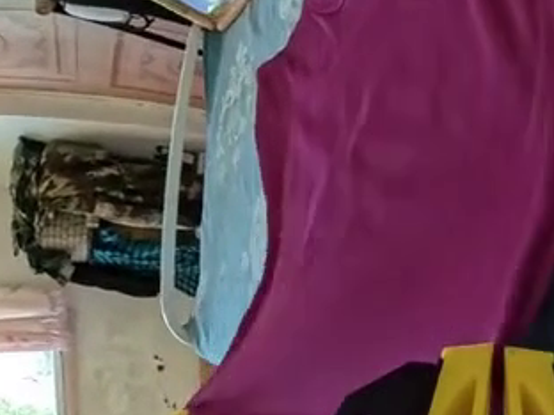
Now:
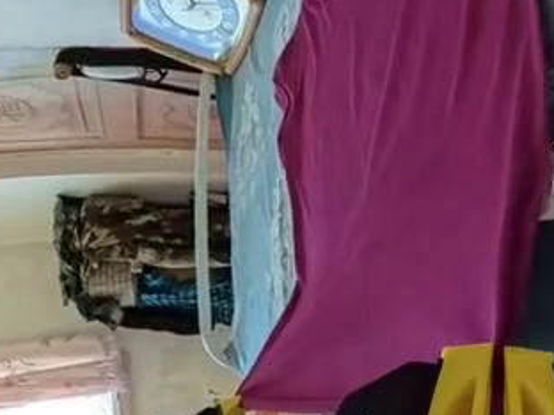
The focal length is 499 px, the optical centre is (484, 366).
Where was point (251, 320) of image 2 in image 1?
[221, 297]
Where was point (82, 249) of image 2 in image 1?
[38, 197]
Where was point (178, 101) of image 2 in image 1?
[159, 52]
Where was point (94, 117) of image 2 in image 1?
[69, 59]
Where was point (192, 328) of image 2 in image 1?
[146, 292]
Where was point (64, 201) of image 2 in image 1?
[25, 144]
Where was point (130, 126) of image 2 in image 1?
[104, 72]
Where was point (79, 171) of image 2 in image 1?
[44, 113]
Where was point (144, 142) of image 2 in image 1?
[117, 91]
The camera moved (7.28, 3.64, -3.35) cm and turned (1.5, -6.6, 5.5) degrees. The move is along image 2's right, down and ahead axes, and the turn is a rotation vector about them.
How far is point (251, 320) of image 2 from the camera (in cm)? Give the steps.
Match in image 1: (221, 297)
Lens distortion: too large to triangulate
Estimated depth ≈ 103.0 cm
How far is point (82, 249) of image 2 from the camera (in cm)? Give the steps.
Match in image 1: (38, 197)
Lens distortion: too large to triangulate
Estimated depth ≈ 194.7 cm
